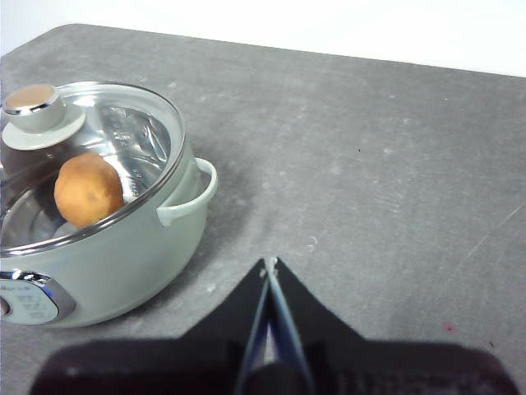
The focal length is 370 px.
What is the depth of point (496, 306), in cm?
36.8
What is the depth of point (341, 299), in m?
0.38
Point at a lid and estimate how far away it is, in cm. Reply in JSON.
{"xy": [123, 123], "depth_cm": 42.6}
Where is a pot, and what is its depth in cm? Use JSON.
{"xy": [66, 276], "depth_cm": 29.4}
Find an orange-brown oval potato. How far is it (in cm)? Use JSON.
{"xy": [88, 189], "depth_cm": 36.3}
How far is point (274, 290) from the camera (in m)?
0.11
